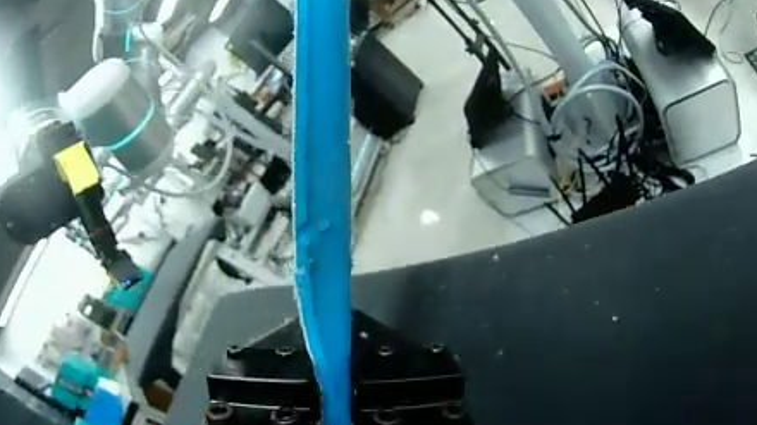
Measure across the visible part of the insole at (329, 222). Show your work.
Actual size ≈ 1.2 cm
Opposite edges: (295, 223), (350, 222)
Apparent size = √((350 - 295)² + (223 - 222)²) = 55 px
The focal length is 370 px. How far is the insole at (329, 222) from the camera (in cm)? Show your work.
Depth = focal length · actual size / apparent size = 370 · 1.2 / 55 = 8.1 cm
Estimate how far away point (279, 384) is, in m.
0.074
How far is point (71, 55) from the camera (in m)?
3.029
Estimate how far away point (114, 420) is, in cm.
96.4
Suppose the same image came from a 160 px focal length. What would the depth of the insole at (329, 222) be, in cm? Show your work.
Depth = focal length · actual size / apparent size = 160 · 1.2 / 55 = 3.5 cm
